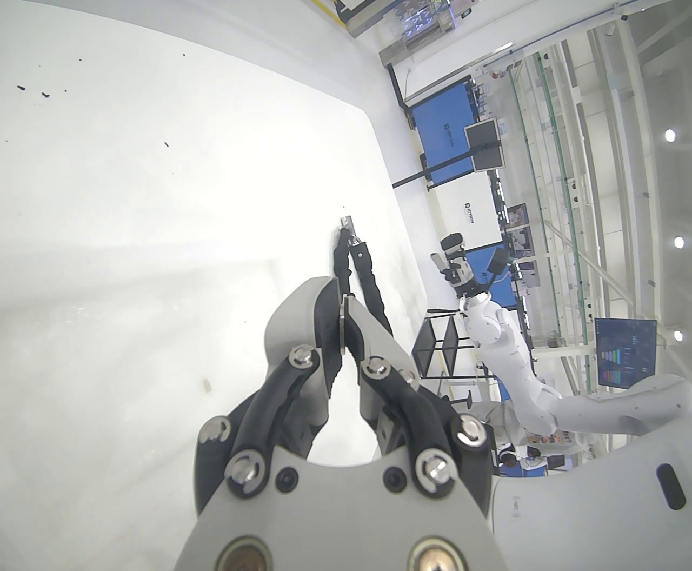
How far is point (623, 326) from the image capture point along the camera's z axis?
2831 mm

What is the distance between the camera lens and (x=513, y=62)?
3236 millimetres

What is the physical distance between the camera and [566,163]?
4034 millimetres

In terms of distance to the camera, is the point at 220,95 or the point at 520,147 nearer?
the point at 220,95

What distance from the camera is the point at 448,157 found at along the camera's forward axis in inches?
155.02

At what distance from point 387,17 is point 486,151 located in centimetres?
292.7

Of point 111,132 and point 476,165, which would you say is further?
point 476,165

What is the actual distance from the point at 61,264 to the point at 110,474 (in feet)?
0.44

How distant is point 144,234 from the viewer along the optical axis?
0.642 feet

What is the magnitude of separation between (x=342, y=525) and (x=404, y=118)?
4.98m

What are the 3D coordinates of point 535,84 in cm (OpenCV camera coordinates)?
(310.3, -339.6, 380.7)

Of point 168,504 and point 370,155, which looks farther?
point 370,155

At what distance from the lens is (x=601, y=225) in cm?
409.4

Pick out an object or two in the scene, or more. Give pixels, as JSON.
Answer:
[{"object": "key", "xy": [343, 323]}, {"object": "chain lock", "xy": [364, 267]}]

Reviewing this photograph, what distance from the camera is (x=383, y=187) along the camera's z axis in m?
0.69

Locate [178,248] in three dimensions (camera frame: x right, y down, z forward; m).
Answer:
(-0.139, -0.041, 0.216)

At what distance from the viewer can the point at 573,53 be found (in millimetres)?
3376

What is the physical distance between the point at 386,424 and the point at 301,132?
1.508 ft
